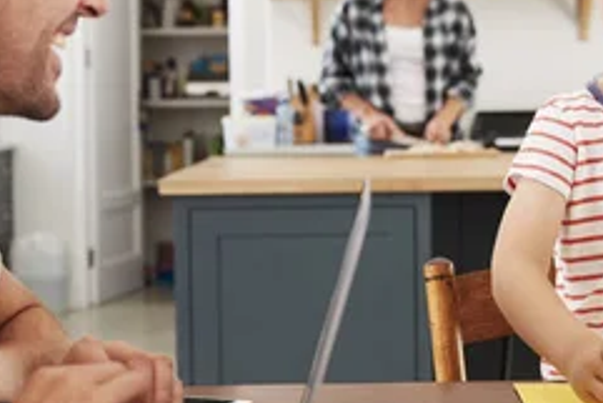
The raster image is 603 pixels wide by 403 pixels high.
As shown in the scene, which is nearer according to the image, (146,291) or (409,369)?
(409,369)

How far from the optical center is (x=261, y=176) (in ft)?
9.31

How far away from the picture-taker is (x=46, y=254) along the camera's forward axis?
6219 millimetres

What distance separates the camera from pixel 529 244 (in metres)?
1.40

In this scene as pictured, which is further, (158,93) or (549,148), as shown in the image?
(158,93)

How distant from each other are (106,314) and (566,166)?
198 inches

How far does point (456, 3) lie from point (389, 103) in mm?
430

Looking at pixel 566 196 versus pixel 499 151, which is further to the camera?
pixel 499 151

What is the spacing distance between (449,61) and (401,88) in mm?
194

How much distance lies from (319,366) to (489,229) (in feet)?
7.36

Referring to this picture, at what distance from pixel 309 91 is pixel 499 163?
64.9 inches

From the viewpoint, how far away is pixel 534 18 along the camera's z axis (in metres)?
5.49

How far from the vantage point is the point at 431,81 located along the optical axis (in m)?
4.37

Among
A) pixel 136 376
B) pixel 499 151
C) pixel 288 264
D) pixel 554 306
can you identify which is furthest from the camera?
pixel 499 151

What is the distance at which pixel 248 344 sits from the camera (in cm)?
289

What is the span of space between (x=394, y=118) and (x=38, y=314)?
328 cm

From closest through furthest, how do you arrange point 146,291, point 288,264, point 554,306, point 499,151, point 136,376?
point 136,376, point 554,306, point 288,264, point 499,151, point 146,291

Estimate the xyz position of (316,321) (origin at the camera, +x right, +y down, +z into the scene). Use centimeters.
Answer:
(4, 28, 288)

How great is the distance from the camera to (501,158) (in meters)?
3.24

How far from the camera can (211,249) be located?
284cm

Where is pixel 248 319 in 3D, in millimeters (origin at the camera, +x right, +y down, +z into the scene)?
(-120, 270, 2878)

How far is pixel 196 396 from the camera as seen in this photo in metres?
1.17

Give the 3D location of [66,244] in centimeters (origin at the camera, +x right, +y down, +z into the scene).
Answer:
(-120, 21, 637)
